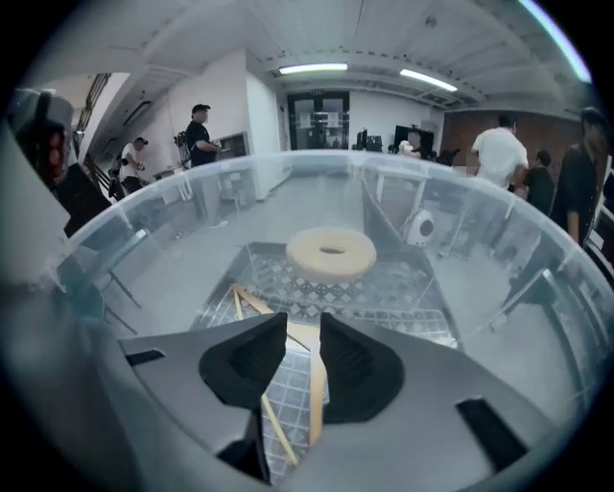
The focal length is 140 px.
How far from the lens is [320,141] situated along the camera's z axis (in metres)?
4.001

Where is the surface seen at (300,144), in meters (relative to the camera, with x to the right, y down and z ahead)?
(-0.250, -3.194, 4.118)

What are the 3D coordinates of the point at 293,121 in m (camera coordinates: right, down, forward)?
(-0.481, -3.815, 3.711)

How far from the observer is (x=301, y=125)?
3759 millimetres

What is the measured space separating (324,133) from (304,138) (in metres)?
0.656

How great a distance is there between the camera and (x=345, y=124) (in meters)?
3.592

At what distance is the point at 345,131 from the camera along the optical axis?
3.712 metres

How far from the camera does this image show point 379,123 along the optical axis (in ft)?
10.613

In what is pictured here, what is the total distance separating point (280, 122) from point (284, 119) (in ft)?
1.436

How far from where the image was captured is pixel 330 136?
3.883 m

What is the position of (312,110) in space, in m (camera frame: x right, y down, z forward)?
(0.111, -4.038, 3.445)

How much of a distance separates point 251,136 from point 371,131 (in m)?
3.457

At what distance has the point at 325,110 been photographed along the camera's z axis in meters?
3.419

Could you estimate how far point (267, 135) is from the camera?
2558 mm

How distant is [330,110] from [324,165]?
16.650 ft

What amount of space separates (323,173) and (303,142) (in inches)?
196.80

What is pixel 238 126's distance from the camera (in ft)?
6.387

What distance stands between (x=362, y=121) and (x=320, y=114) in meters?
1.245
